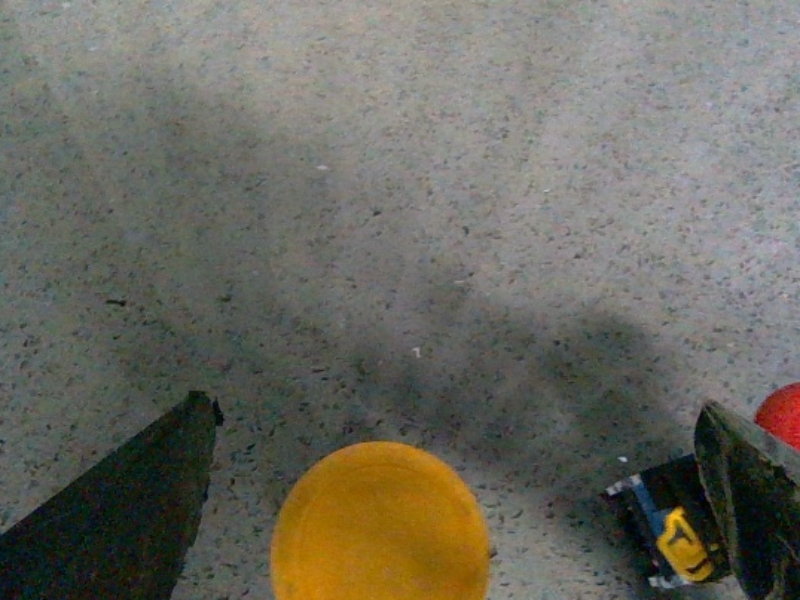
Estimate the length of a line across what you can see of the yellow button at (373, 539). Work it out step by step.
Physical span ≈ 3.7 cm
Edges: (272, 539), (489, 539)
Span in pixels = 489 - 272 = 217 px
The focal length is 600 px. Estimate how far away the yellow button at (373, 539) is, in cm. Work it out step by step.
Depth = focal length · physical span / span in pixels = 600 · 3.7 / 217 = 10.2 cm
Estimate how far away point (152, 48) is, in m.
0.271
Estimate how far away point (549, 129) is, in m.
0.265
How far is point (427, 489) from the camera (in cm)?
10.3
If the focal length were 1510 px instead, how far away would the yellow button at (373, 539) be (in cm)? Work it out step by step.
Depth = focal length · physical span / span in pixels = 1510 · 3.7 / 217 = 25.7 cm
